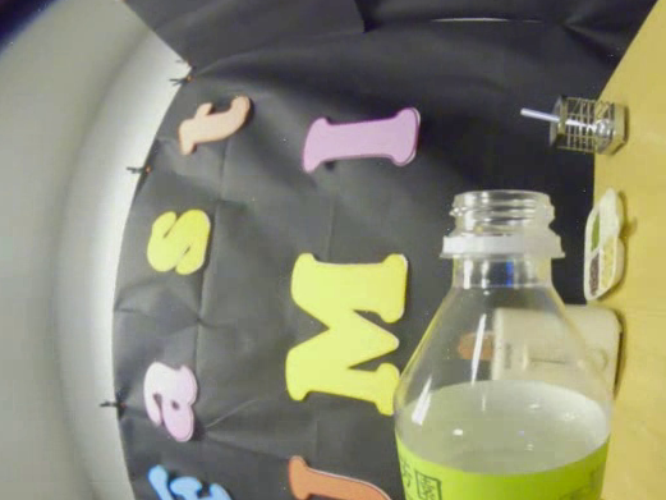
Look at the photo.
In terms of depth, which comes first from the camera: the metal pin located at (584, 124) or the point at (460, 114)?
The metal pin located at (584, 124) is closer.
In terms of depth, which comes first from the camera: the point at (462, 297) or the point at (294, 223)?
The point at (462, 297) is closer.
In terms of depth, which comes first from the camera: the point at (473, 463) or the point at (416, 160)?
The point at (473, 463) is closer.
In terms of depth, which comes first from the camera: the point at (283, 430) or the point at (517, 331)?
The point at (517, 331) is closer.
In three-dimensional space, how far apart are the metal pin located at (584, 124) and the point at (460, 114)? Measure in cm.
About 38.2 centimeters.
